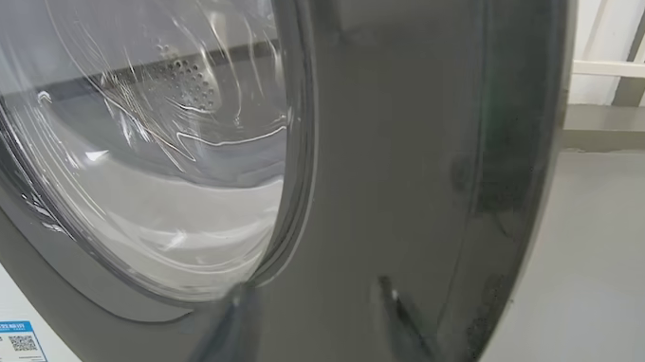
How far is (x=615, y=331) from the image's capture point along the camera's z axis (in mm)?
713

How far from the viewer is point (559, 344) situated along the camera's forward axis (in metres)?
0.684

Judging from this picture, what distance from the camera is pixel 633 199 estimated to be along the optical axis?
110.8 centimetres

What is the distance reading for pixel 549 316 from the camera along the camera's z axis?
2.418 feet

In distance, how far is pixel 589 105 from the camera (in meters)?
1.568

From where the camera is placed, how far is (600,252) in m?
0.905

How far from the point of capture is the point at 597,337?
699mm

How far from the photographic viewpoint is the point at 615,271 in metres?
0.854
